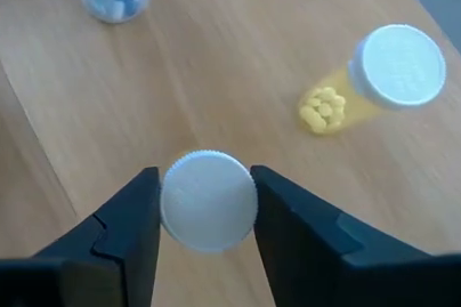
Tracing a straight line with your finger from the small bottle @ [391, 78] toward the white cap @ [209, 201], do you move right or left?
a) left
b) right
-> a
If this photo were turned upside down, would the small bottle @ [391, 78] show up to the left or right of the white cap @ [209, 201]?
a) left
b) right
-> a
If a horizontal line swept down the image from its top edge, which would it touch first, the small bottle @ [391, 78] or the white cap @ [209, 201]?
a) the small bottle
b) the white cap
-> a
